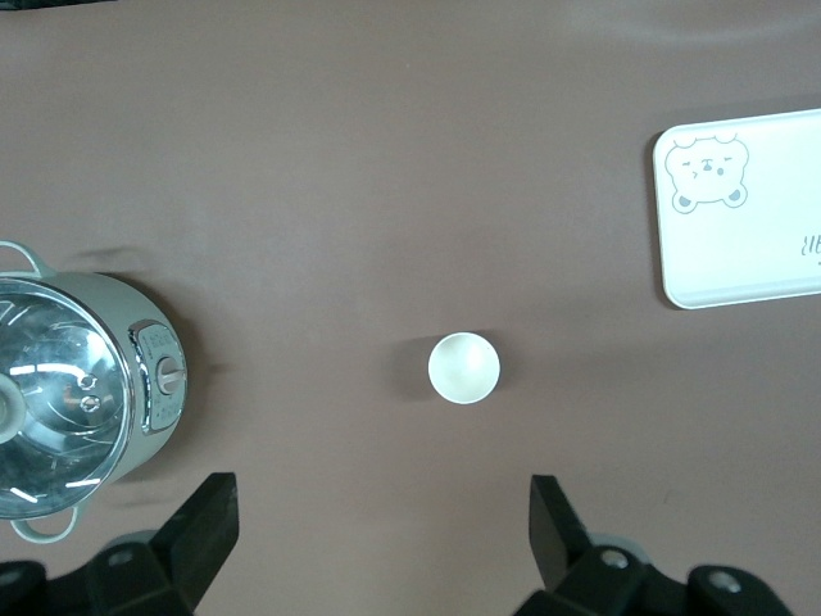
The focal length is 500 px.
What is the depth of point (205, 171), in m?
0.600
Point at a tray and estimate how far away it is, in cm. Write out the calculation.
Location: (717, 257)
Endpoints: (734, 119), (749, 302)
Size in the image = √((749 − 734)² + (302 − 119)²) = 184 px
Physical size ≈ 22.3 cm
Distance = focal length × physical size ÷ size in the image = 500 × 22.3 ÷ 184 = 60.6 cm
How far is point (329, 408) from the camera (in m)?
0.623
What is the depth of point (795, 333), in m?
0.620
